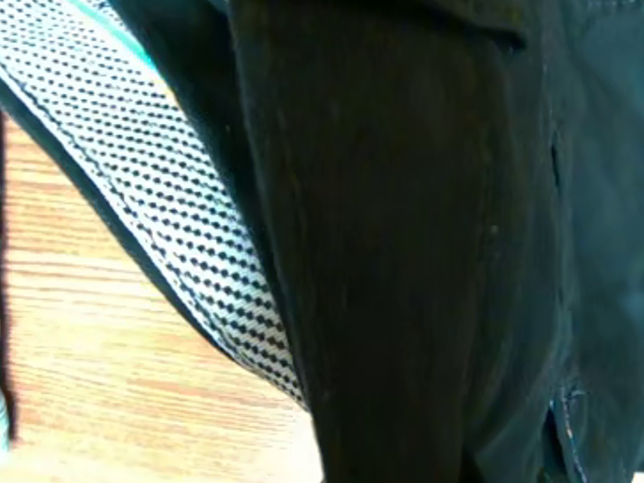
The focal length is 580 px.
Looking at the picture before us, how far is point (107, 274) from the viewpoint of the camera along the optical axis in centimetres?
34.5

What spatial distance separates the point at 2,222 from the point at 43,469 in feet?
0.53

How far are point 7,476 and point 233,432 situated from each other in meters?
0.17

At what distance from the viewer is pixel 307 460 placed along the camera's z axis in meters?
0.34

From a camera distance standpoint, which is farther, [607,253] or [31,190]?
[31,190]

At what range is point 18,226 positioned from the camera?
35.4 cm

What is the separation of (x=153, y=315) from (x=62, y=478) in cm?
14.1

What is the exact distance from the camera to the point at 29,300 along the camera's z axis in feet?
1.20

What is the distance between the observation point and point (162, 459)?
36.8 centimetres

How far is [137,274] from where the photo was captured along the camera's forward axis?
0.34 meters

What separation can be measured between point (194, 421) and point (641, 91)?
0.30 meters

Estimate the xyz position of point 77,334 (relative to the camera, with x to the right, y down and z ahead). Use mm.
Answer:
(-142, 55, 362)

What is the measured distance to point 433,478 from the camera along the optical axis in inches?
2.79

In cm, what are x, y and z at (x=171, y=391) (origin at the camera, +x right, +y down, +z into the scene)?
(-8.7, 8.9, 35.4)

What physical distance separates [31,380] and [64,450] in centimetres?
5.0

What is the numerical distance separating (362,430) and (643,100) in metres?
0.24

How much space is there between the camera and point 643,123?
24.2 centimetres

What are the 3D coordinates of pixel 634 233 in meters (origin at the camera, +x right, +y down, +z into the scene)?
(0.146, -0.004, 0.252)

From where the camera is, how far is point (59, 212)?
34.4 cm
